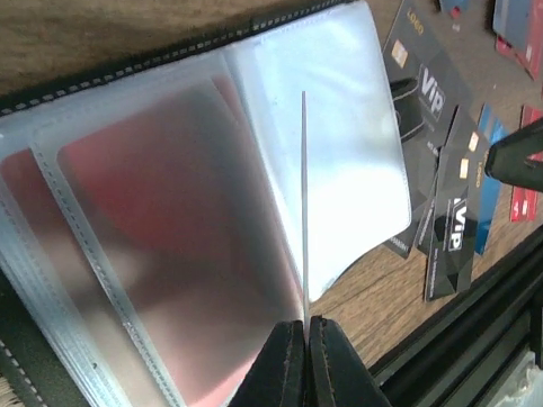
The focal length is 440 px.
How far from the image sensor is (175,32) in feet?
0.41

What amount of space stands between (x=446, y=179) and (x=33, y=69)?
0.20 m

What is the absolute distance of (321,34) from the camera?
0.480 feet

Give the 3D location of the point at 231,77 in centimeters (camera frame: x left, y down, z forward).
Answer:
(1.2, -3.7, 13.0)

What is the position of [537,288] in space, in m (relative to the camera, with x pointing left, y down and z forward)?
(-0.226, 0.072, 0.359)

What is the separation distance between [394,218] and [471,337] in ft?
0.51

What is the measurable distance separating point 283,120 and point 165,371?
0.270 ft

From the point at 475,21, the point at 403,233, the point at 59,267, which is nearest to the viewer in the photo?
the point at 59,267

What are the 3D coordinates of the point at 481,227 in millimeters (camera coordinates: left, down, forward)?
(-134, 15, 273)

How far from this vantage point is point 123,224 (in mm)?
112

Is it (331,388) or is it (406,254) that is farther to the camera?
(406,254)

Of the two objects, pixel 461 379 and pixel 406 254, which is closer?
pixel 406 254

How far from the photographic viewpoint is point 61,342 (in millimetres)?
109

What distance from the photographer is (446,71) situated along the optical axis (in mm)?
226

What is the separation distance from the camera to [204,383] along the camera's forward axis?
0.13m

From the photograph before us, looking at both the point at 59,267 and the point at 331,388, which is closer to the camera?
the point at 331,388

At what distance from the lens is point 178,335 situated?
126mm

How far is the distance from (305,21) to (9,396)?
0.436ft

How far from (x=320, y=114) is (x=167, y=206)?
0.06 meters

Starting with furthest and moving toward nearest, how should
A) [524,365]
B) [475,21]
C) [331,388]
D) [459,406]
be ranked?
[524,365] > [459,406] > [475,21] > [331,388]

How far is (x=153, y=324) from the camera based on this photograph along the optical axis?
121mm

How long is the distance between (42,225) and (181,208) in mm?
34

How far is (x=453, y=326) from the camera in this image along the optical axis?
28.0 centimetres
